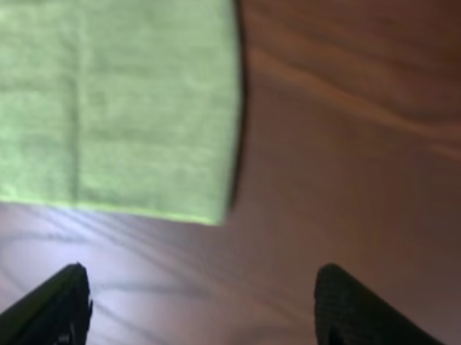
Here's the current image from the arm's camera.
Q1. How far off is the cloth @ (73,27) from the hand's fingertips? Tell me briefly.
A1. Looks like 28.1cm.

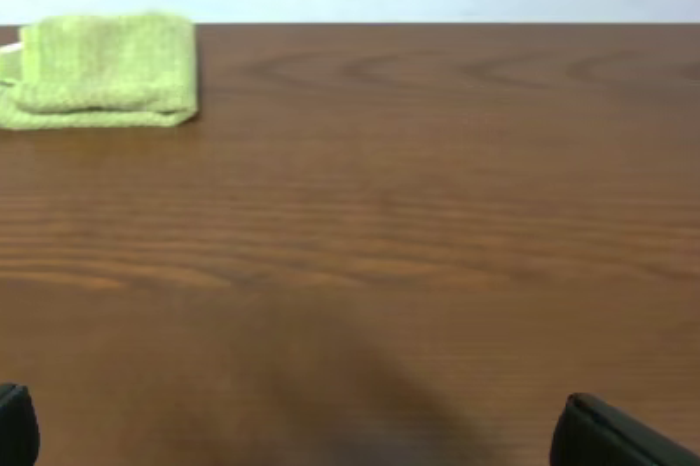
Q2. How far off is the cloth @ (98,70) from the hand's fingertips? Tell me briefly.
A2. Looks like 41.3cm.

